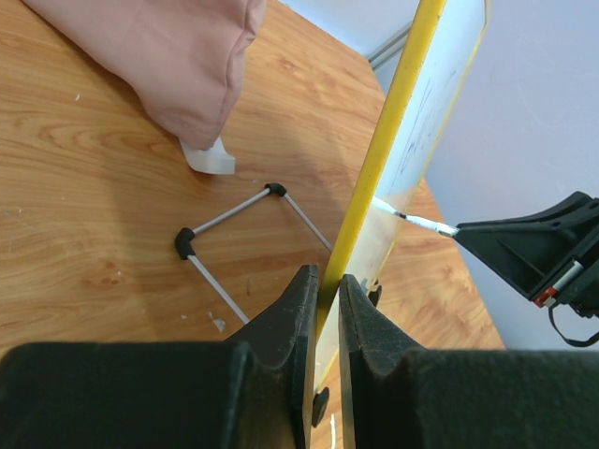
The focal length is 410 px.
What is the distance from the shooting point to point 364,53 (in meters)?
0.92

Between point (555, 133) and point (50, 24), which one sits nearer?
point (50, 24)

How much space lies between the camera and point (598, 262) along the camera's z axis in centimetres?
30.0

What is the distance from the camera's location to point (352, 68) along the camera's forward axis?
797mm

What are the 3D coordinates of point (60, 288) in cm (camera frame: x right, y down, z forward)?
(-13.5, 3.6, 23.7)

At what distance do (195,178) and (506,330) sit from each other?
0.72 metres

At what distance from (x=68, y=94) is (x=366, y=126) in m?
0.50

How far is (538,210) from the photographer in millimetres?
753

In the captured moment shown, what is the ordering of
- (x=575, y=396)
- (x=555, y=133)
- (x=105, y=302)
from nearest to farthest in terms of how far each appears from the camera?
(x=575, y=396), (x=105, y=302), (x=555, y=133)

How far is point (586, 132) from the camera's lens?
0.71 meters

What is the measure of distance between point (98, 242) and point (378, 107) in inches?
26.21

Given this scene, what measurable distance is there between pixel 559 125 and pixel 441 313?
45.1 centimetres

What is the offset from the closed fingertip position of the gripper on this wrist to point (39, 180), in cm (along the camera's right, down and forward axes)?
(-16.9, -4.7, 10.8)

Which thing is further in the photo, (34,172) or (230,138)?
(230,138)

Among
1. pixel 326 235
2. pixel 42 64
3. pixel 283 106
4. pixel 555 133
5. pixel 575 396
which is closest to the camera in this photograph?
pixel 575 396

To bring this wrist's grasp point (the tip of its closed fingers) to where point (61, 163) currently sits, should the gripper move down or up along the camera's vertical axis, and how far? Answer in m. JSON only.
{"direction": "up", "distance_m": 0.060}

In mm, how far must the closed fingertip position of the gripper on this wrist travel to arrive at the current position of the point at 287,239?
257

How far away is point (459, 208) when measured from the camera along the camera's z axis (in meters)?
0.84

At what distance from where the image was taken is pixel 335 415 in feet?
1.11

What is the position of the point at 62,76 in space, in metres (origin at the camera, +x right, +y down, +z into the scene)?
(-0.170, -0.107, 0.302)

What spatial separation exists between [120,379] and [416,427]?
0.079 feet

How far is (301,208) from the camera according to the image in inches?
17.61

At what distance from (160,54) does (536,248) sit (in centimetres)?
33.9

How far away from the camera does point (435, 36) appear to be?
0.10m

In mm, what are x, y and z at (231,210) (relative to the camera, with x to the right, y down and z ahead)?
(-59, -12, 365)

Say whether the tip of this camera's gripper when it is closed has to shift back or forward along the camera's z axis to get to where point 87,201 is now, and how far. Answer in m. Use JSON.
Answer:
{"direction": "forward", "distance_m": 0.124}

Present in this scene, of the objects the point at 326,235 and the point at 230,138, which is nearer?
the point at 230,138
